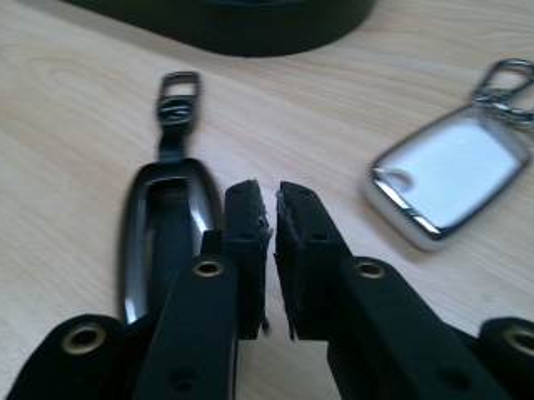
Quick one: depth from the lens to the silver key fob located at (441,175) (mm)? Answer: About 139 millimeters.
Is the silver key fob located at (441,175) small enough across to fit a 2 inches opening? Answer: Yes.
